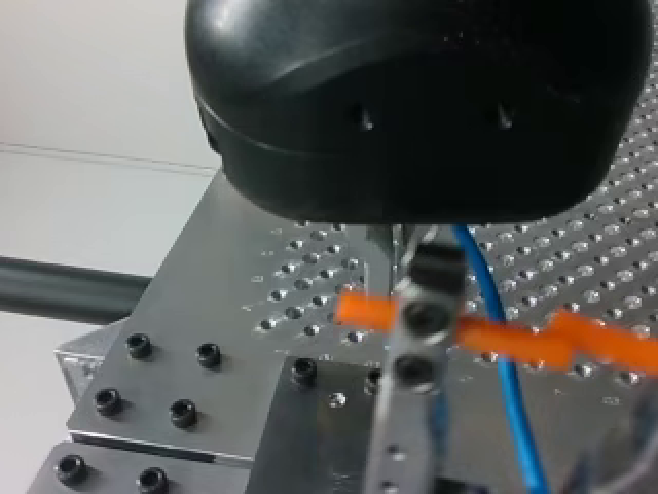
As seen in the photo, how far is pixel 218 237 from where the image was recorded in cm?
33.5

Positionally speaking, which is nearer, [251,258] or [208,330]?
[208,330]

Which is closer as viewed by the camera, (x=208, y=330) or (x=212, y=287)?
(x=208, y=330)

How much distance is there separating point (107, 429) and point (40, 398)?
0.993 metres

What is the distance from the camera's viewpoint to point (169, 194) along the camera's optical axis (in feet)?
5.140

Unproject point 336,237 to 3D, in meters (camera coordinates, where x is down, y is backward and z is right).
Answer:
(-0.005, -0.338, 0.004)

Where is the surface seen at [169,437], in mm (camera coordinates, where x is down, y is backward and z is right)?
(72, -238, -60)

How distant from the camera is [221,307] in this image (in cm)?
29.3

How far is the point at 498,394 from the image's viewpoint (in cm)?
25.8

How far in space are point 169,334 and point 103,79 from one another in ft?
4.492

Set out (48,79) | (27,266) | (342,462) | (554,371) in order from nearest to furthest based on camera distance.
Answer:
(342,462), (554,371), (27,266), (48,79)

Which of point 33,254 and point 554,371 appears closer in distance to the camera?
point 554,371

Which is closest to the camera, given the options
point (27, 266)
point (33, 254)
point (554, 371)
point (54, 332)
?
point (554, 371)

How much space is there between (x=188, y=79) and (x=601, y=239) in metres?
1.264

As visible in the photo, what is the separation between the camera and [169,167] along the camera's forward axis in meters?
1.639

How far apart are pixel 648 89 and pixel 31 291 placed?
47.0 centimetres

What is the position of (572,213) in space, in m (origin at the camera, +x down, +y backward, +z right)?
(-0.020, -0.362, 0.142)

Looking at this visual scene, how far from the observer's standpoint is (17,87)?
1.550 meters

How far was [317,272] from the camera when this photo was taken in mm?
314

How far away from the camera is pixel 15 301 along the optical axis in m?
0.349

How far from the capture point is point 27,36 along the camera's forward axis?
1456 millimetres

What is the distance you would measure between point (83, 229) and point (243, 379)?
1308mm

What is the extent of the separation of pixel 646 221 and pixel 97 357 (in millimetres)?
305
